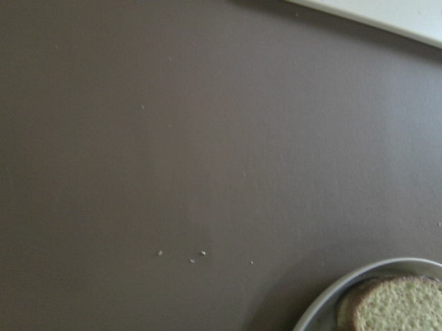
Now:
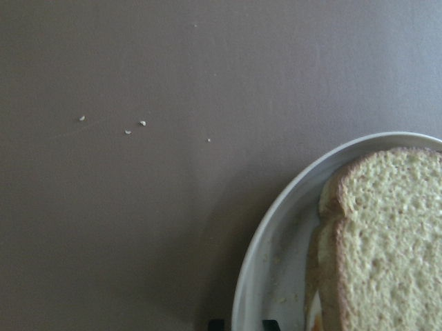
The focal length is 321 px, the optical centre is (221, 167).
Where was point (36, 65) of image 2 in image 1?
[60, 124]
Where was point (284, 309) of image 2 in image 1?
out of view
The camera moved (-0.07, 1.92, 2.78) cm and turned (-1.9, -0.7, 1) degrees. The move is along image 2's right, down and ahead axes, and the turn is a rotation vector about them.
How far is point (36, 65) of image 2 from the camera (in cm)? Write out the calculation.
Match in image 1: (60, 124)
Lens distortion: small
With the camera's turn undone = (60, 124) rotated by (1.9, 0.7, -1) degrees = (63, 116)
Disparity in y = 116 − 65 = 51 px
Pixels from centre = 116 − 167 = -51 px
Depth = (focal length × move down − pixels from centre × move ahead) / disparity = (321 × 1.92 − (-51) × 2.78) / 51 = (616.32 − (-141.78)) / 51 = 758.1 / 51 = 14.9 cm
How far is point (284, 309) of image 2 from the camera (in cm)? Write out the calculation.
Match in image 1: out of view, so can't triangulate
Depth ≈ 16.5 cm
